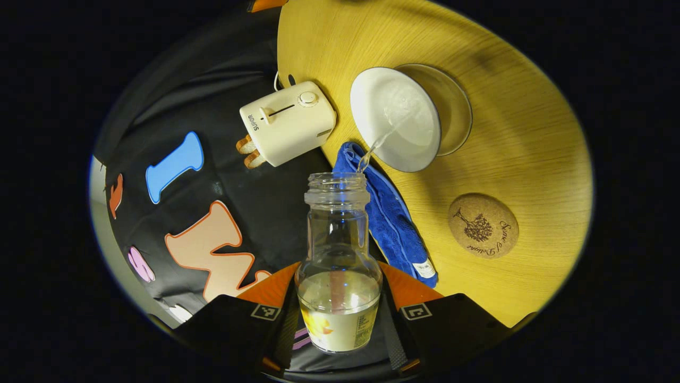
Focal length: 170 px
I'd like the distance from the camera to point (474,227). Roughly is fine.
Estimated at 13 cm.

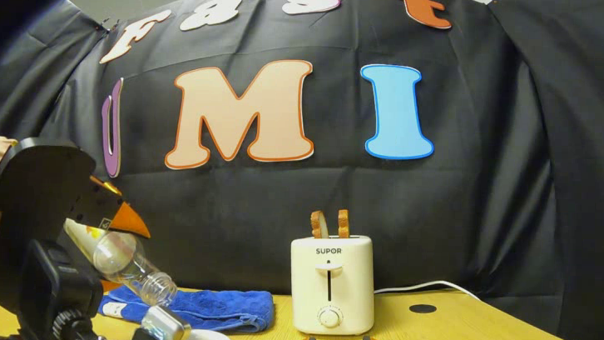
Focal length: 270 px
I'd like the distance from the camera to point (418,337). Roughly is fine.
Estimated at 30 cm.

